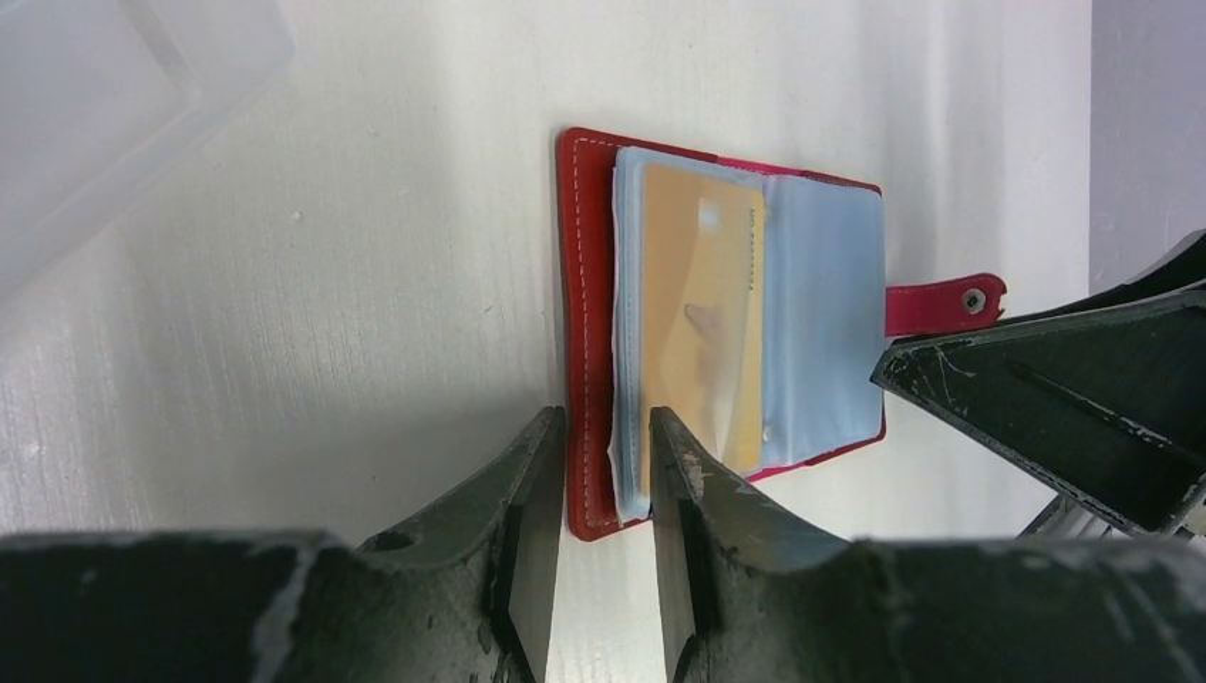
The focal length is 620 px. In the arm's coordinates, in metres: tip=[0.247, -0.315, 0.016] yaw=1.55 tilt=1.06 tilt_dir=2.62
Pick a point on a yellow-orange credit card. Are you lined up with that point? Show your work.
Yellow-orange credit card: at (706, 212)
Going straight down, the gripper lands at: (594, 418)
Error right in the image ≈ 0.035 m
Error up in the image ≈ 0.055 m
Image right, in the arm's axes = (cos(yaw), sin(yaw)) = (cos(1.55), sin(1.55)) = (0.021, 1.000)
Image up, in the arm's axes = (-sin(yaw), cos(yaw)) = (-1.000, 0.021)
Move = error right * image right + error up * image up = 0.035 * (0.021, 1.000) + 0.055 * (-1.000, 0.021) = (-0.054, 0.036) m
Target = tip + move = (0.247, -0.315) + (-0.054, 0.036) = (0.193, -0.279) m
Length of the move = sqrt((-0.054)^2 + 0.036^2) = 0.065 m
Lined up (within 0.02 m)? 0.065 >= 0.02, so no
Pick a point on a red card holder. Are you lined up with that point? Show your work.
Red card holder: at (932, 309)
Going straight down, the gripper lands at: (594, 418)
Error right in the image ≈ 0.146 m
Error up in the image ≈ 0.030 m
Image right, in the arm's axes = (cos(yaw), sin(yaw)) = (cos(1.55), sin(1.55)) = (0.021, 1.000)
Image up, in the arm's axes = (-sin(yaw), cos(yaw)) = (-1.000, 0.021)
Move = error right * image right + error up * image up = 0.146 * (0.021, 1.000) + 0.030 * (-1.000, 0.021) = (-0.027, 0.147) m
Target = tip + move = (0.247, -0.315) + (-0.027, 0.147) = (0.220, -0.168) m
Length of the move = sqrt((-0.027)^2 + 0.147^2) = 0.149 m
Lined up (within 0.02 m)? 0.149 >= 0.02, so no
